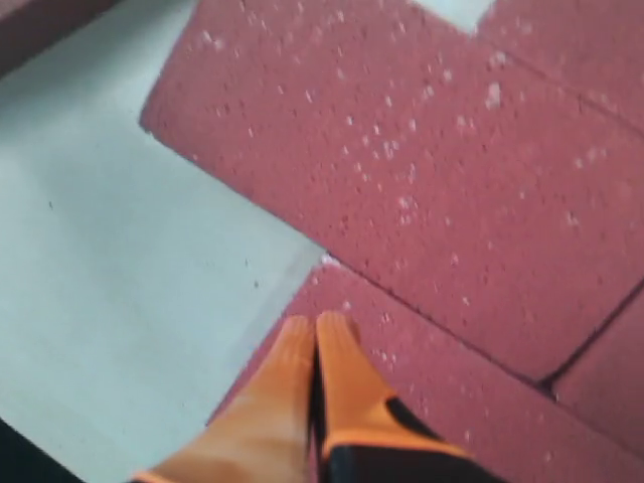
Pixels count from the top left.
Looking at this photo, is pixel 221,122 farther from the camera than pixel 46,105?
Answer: No
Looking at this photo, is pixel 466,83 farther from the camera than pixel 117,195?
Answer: No
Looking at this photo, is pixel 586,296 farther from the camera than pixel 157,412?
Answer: No
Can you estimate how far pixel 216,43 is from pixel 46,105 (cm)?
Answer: 14.4
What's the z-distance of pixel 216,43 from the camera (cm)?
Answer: 23.0
